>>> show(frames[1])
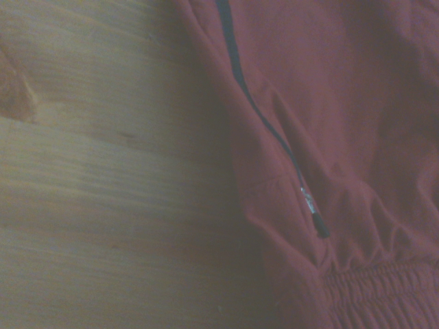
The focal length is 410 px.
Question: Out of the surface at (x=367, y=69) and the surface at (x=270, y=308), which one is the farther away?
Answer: The surface at (x=367, y=69)

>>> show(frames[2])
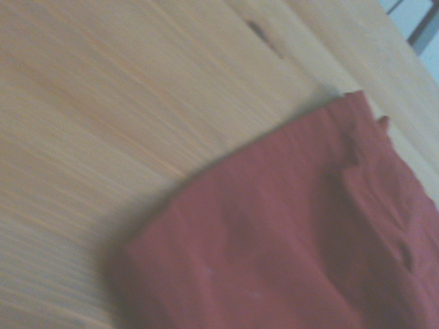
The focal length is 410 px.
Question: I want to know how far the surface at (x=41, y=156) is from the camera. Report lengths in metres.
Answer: 0.157 m

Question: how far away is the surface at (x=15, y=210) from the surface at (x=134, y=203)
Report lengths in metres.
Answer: 0.047 m

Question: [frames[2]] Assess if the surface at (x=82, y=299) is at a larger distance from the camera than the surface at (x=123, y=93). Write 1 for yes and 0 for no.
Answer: 0

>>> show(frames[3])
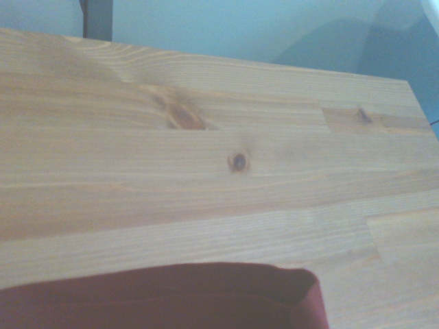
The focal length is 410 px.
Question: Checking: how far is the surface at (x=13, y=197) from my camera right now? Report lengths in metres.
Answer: 0.255 m

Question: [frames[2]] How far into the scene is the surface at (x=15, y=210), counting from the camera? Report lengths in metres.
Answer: 0.146 m

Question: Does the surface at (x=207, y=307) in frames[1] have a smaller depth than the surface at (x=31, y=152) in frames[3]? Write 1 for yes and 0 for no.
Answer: 1

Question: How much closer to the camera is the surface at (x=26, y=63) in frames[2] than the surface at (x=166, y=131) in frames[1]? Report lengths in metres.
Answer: 0.052 m

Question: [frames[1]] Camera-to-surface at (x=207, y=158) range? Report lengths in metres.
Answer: 0.214 m

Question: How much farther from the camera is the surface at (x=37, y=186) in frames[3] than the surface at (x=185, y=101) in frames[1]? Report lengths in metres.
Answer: 0.049 m

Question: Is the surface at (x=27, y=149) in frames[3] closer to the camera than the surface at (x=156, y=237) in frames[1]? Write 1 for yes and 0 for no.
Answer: 0

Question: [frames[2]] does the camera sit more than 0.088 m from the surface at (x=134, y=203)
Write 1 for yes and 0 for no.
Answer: 1

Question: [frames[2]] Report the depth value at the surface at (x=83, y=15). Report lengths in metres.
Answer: 0.179 m

